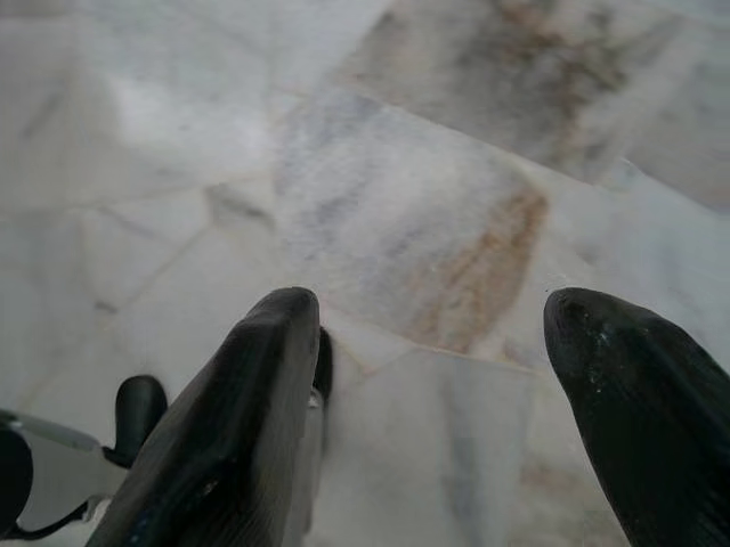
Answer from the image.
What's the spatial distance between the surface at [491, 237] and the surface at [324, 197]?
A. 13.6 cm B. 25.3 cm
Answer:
B. 25.3 cm
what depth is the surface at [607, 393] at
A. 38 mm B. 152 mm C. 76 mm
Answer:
C. 76 mm
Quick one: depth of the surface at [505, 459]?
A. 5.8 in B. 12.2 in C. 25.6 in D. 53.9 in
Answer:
C. 25.6 in
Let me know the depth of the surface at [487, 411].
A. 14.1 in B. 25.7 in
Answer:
B. 25.7 in
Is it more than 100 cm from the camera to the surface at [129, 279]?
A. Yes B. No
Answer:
B. No
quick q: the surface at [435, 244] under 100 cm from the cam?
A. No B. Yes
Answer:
B. Yes
